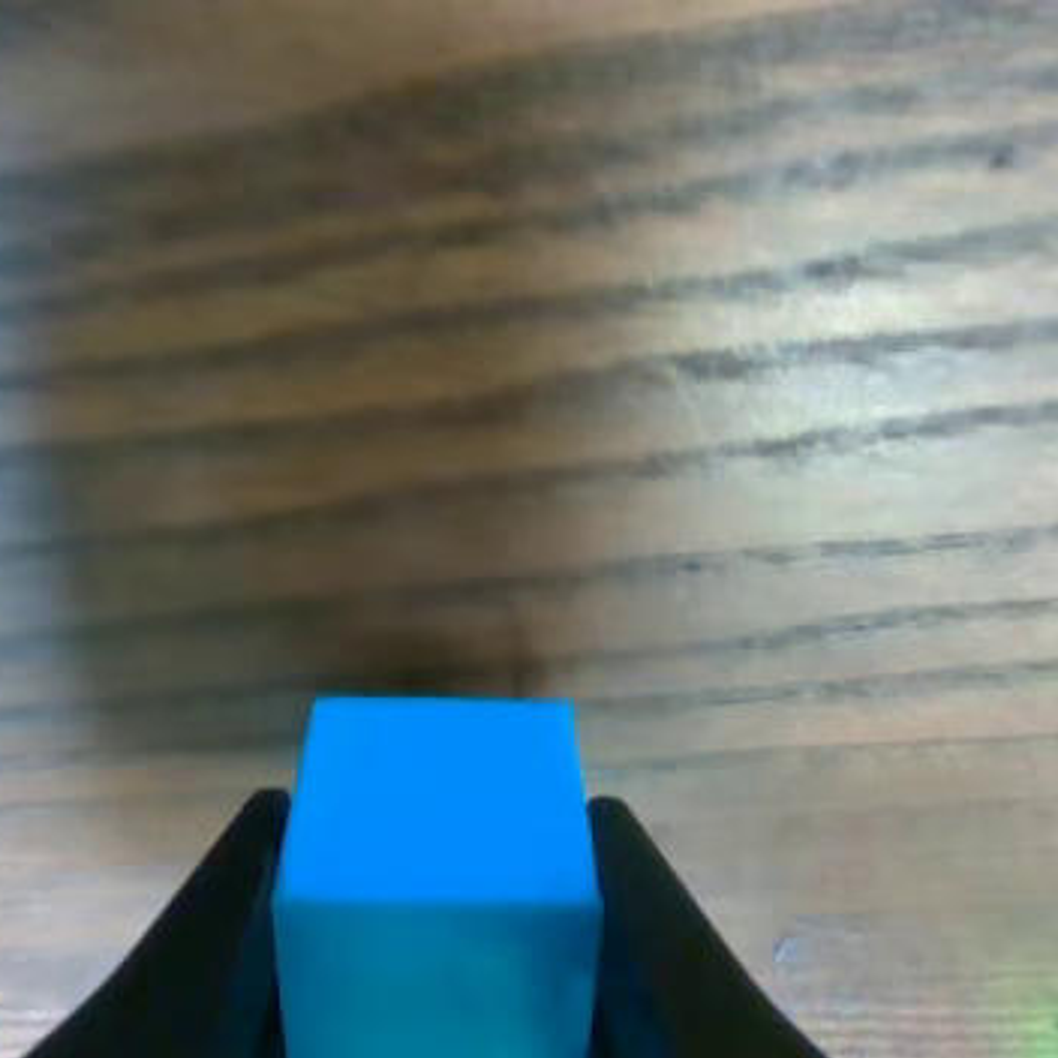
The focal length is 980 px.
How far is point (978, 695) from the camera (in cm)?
10.1
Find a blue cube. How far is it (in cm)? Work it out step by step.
Position in the image: (440, 906)
Edges: (275, 889), (596, 889)
Apparent size = 596 − 275 = 321 px
Actual size ≈ 2.5 cm
Depth = focal length × actual size ÷ apparent size = 980 × 2.5 ÷ 321 = 7.6 cm
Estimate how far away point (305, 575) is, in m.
0.096
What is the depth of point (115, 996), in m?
0.062
